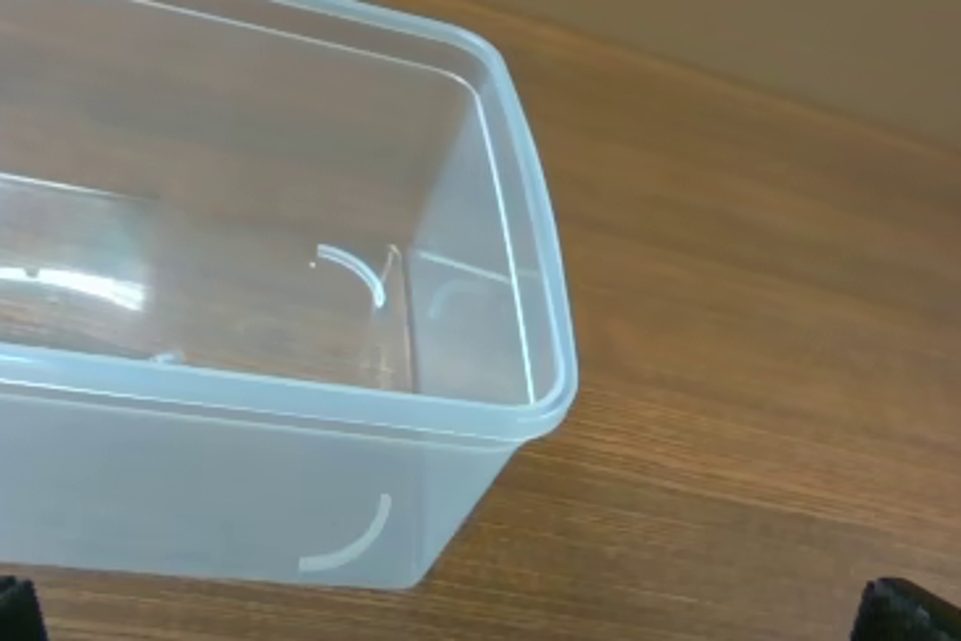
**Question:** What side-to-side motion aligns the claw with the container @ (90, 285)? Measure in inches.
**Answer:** Left 5 inches

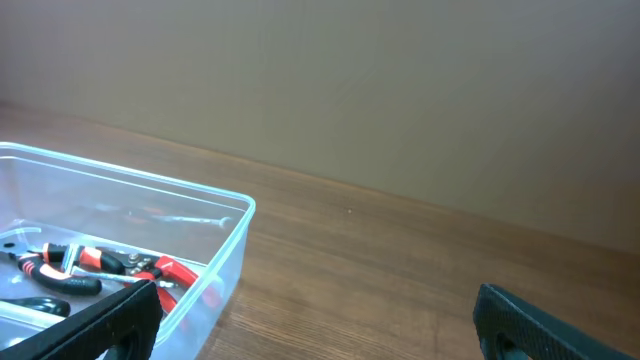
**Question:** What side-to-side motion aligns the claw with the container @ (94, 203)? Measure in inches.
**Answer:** Left 10 inches

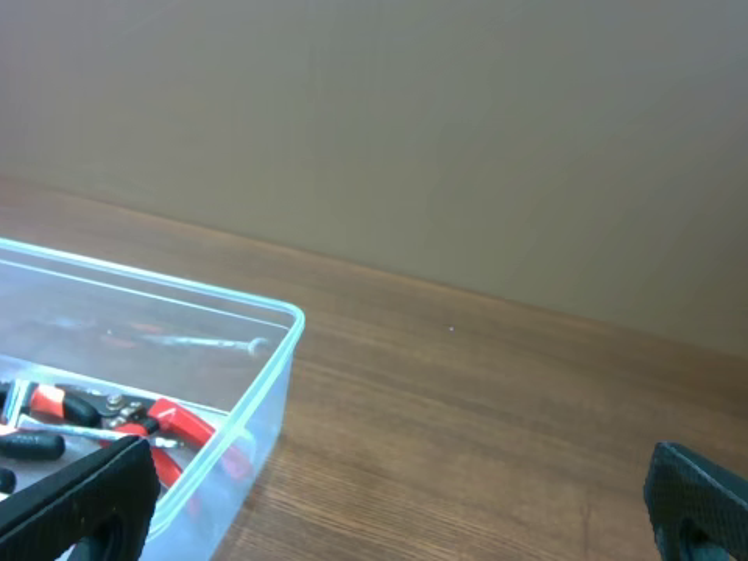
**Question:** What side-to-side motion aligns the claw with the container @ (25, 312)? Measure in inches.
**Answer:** Left 11 inches

